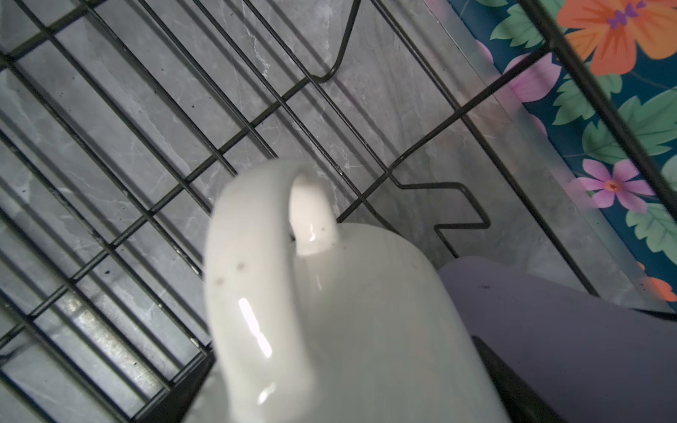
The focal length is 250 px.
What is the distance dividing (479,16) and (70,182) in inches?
12.87

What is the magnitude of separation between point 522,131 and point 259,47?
0.737 ft

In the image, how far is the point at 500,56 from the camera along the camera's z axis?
8.72 inches

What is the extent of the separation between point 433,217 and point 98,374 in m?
0.239

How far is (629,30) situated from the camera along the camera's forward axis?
0.501ft

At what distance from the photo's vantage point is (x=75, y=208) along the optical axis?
159 mm

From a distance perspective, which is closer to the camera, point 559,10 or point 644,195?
point 559,10

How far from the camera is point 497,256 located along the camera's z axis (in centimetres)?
20.3

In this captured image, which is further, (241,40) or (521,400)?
(241,40)

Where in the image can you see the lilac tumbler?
[573,331]

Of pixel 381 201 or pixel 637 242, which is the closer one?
pixel 381 201

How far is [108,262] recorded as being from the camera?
16.0cm

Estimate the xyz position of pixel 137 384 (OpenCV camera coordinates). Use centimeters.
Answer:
(-12.3, 10.0, 16.1)

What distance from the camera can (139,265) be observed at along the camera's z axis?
163mm

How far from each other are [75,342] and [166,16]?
19.9 cm

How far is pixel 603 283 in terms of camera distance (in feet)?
0.723

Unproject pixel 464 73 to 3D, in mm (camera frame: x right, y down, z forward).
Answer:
(107, -110, 206)

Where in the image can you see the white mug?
[322,320]

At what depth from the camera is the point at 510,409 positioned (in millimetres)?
63
